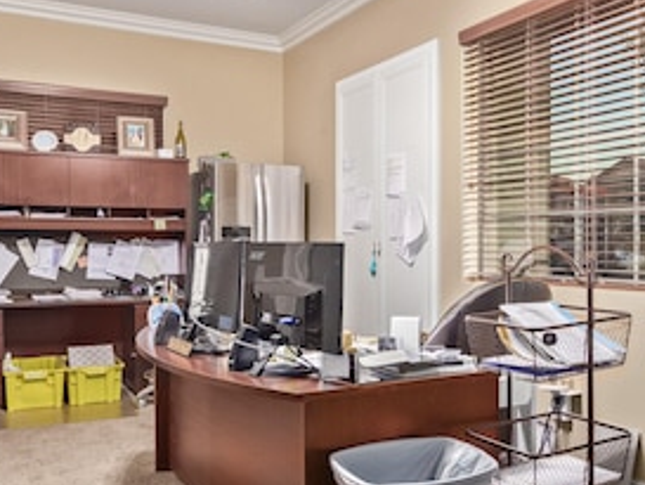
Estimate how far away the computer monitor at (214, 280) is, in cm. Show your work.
Edges: (225, 240), (218, 329)
Real span ≈ 35.5 cm
Span in pixels = √((225 − 218)² + (329 − 240)²) = 89 px
Focal length ≈ 720 px
Depth = focal length × real span ÷ span in pixels = 720 × 35.5 ÷ 89 = 287.2 cm
